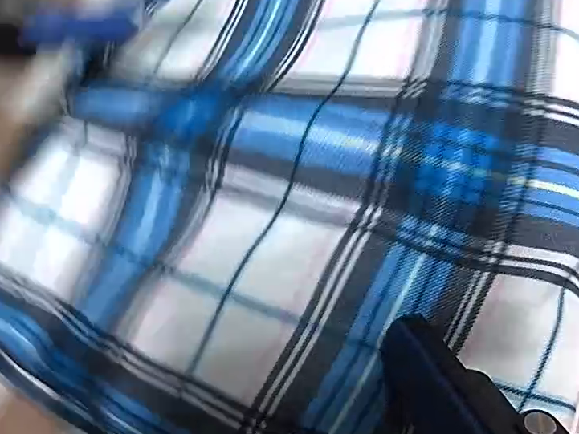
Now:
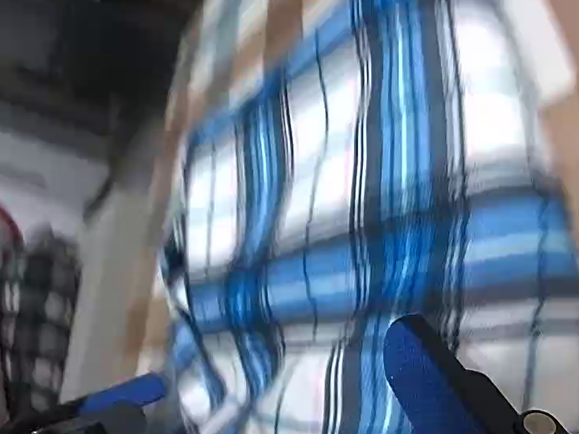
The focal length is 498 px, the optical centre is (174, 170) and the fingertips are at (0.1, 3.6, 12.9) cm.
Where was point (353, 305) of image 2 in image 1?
[365, 175]
